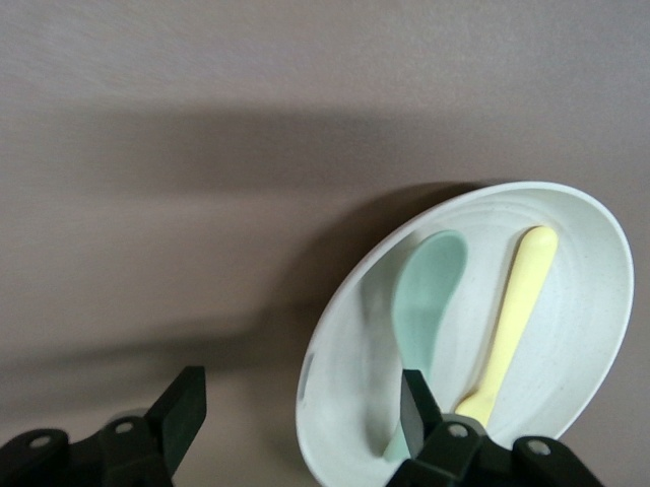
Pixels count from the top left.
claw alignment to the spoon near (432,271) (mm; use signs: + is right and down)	57, -50
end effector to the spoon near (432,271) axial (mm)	16
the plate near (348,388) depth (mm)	208
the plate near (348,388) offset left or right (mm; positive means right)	21
